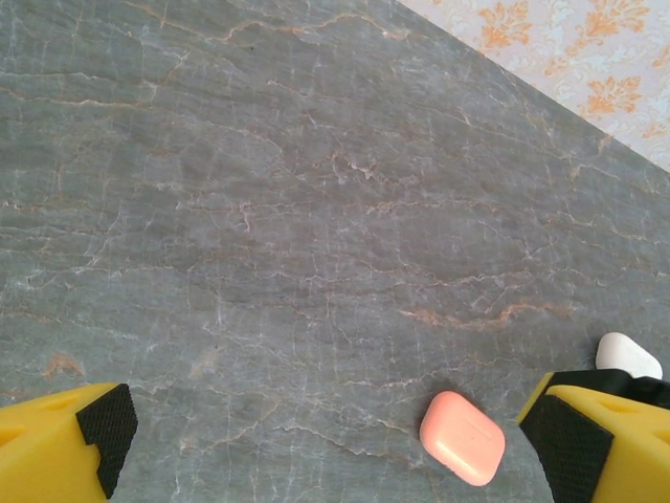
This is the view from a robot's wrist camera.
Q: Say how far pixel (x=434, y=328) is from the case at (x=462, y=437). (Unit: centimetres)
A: 7.8 cm.
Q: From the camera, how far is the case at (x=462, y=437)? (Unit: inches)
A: 10.6 in.
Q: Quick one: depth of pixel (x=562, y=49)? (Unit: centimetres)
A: 41.8 cm.
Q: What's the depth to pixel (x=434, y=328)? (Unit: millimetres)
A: 314 mm.
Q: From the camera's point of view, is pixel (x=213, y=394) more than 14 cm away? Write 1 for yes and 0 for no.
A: 1
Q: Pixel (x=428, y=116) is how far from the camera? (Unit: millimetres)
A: 386 mm.
